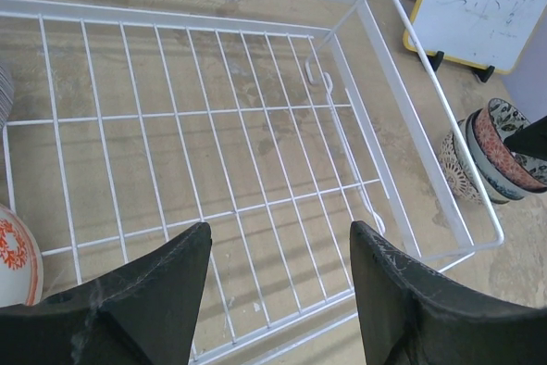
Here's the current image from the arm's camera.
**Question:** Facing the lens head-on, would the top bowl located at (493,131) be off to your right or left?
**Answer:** left

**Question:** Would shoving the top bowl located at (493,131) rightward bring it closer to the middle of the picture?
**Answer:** no

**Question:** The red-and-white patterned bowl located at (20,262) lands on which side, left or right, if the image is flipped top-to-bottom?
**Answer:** left

